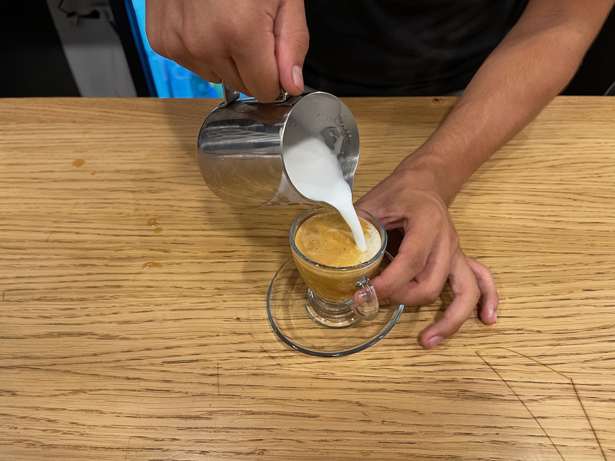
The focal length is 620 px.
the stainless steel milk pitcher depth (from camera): 40.9 cm
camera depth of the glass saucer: 46.8 cm
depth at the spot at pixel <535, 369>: 43.4 cm
